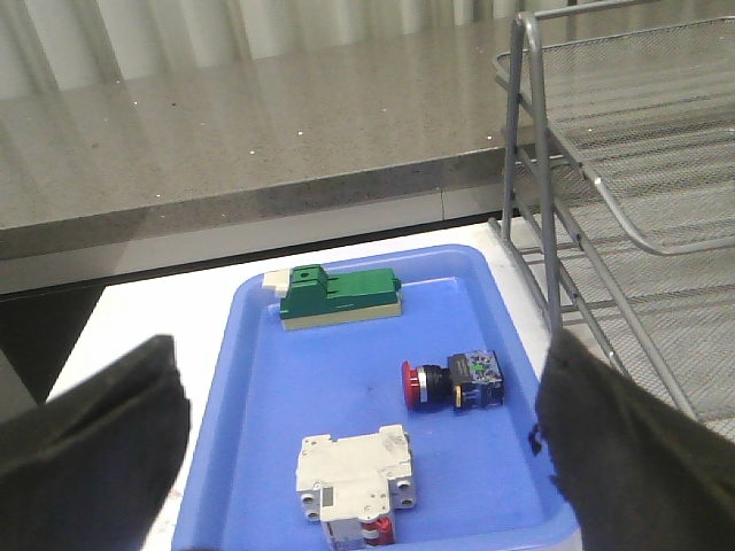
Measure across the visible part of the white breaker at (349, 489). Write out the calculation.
Physical span ≈ 7.4 cm
Opposite edges: (300, 497), (412, 481)
Apparent span = sqrt((412 - 300)^2 + (497 - 481)^2) = 113 px
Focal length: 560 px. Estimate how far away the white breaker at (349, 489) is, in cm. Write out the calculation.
Distance = focal length * physical span / apparent span = 560 * 7.4 / 113 = 36.7 cm
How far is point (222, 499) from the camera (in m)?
0.400
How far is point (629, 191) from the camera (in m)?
0.388
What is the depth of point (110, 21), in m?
1.144
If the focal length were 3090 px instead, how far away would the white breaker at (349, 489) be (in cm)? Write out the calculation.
Distance = focal length * physical span / apparent span = 3090 * 7.4 / 113 = 202.4 cm
